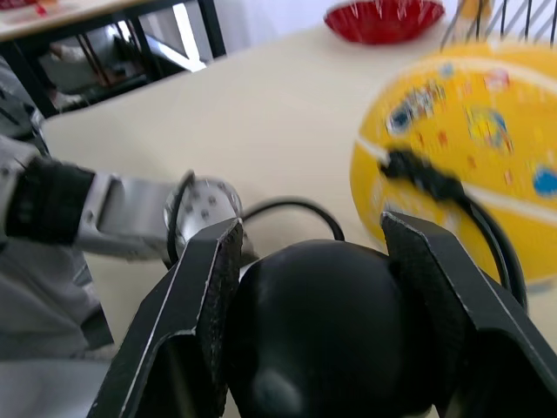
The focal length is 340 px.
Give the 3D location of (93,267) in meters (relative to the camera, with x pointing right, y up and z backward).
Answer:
(-0.182, -0.060, -0.335)

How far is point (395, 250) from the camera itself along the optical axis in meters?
0.09

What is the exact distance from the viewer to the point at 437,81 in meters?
0.19

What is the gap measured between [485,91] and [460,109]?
0.56 inches

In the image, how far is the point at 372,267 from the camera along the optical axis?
0.259ft

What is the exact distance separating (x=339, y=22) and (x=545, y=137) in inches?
26.17

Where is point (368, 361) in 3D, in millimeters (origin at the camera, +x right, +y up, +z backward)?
(17, -29, -64)

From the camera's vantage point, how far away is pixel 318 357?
65 millimetres

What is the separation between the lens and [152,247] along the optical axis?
0.26 meters

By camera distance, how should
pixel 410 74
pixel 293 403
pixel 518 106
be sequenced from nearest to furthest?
1. pixel 293 403
2. pixel 518 106
3. pixel 410 74

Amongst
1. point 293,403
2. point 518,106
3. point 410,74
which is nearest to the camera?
point 293,403

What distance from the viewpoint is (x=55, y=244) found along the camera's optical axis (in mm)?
242

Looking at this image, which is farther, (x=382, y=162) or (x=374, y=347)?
(x=382, y=162)

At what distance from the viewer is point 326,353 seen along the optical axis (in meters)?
0.07

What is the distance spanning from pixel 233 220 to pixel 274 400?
45mm

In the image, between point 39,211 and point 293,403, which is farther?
point 39,211

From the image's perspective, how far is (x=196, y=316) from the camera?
59mm

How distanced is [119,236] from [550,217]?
0.858 feet

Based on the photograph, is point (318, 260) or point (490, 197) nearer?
point (318, 260)

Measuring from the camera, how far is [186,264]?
70 mm

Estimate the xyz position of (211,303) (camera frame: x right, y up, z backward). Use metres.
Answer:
(-0.013, -0.019, -0.066)

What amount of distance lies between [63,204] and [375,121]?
0.700 feet
